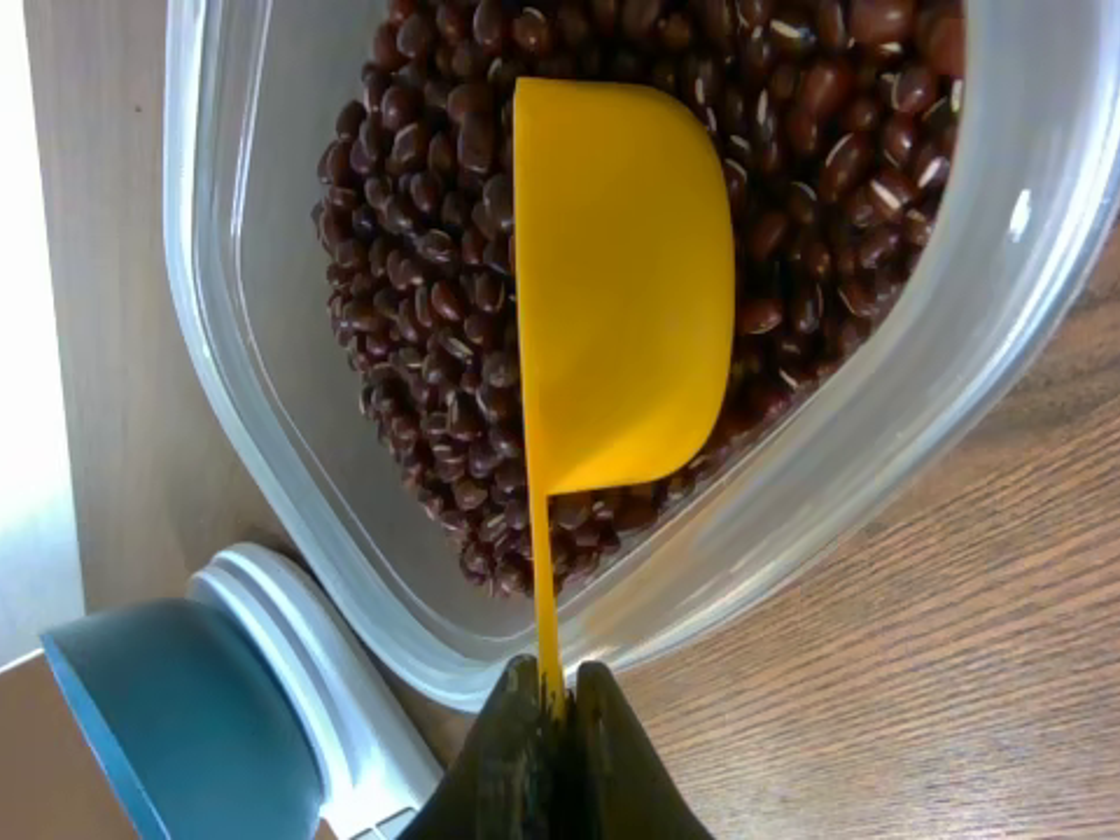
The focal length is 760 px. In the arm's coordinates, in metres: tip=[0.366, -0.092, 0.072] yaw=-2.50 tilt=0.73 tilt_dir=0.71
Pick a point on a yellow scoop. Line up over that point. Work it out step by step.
Yellow scoop: pixel (619, 190)
Spot straight below the gripper: (633, 640)
Offset right in the picture ≈ -0.018 m
Offset up in the picture ≈ 0.056 m
Picture right, in the arm's axes = (cos(yaw), sin(yaw)) = (cos(-2.50), sin(-2.50)) = (-0.801, -0.598)
Picture up, in the arm's axes = (-sin(yaw), cos(yaw)) = (0.598, -0.801)
Move = offset right · picture right + offset up · picture up = -0.018 · (-0.801, -0.598) + 0.056 · (0.598, -0.801) = (0.048, -0.034) m
New position = tip + move = (0.366, -0.092) + (0.048, -0.034) = (0.414, -0.126) m
Length of the move = √(0.048² + (-0.034)²) = 0.059 m
Lined up before the move (within 0.02 m)? 0.059 ≥ 0.02, so no
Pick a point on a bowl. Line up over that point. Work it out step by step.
Bowl: pixel (262, 57)
Spot straight below the gripper: (633, 640)
Offset right in the picture ≈ -0.083 m
Offset up in the picture ≈ 0.071 m
Picture right, in the arm's axes = (cos(yaw), sin(yaw)) = (cos(-2.50), sin(-2.50)) = (-0.801, -0.598)
Picture up, in the arm's axes = (-sin(yaw), cos(yaw)) = (0.598, -0.801)
Move = offset right · picture right + offset up · picture up = -0.083 · (-0.801, -0.598) + 0.071 · (0.598, -0.801) = (0.109, -0.007) m
New position = tip + move = (0.366, -0.092) + (0.109, -0.007) = (0.475, -0.099) m
Length of the move = √(0.109² + (-0.007)²) = 0.109 m
Lined up before the move (within 0.02 m)? 0.109 ≥ 0.02, so no
